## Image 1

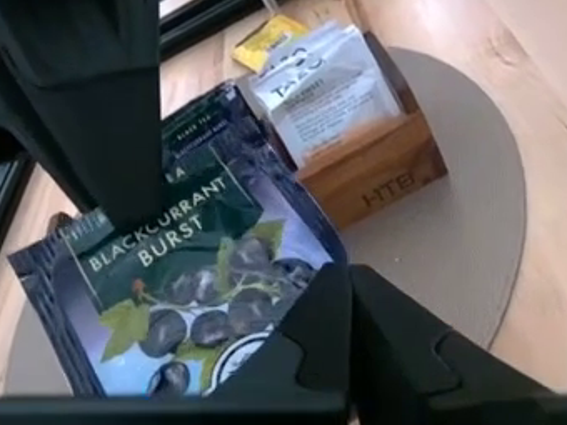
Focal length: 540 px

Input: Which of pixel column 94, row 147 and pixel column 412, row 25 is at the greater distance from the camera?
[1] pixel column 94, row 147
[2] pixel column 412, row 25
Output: [2] pixel column 412, row 25
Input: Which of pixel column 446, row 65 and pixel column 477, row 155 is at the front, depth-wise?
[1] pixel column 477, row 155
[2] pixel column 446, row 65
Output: [1] pixel column 477, row 155
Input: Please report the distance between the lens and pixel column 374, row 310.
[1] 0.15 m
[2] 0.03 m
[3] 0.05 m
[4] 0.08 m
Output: [4] 0.08 m
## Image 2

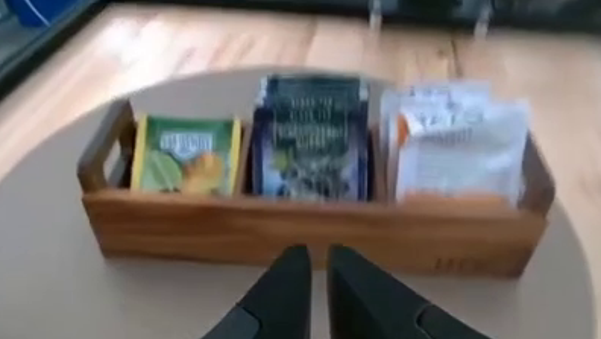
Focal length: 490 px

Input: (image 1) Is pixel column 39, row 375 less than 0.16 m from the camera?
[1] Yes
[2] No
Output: [2] No
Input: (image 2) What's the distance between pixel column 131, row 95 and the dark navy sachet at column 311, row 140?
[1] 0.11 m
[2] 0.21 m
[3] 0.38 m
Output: [2] 0.21 m
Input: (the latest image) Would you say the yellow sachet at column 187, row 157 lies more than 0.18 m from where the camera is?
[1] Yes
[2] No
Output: [1] Yes
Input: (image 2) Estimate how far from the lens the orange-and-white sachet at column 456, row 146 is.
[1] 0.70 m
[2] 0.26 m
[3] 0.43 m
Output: [2] 0.26 m
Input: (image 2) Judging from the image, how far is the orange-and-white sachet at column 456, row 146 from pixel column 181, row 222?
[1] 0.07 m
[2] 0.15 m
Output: [2] 0.15 m
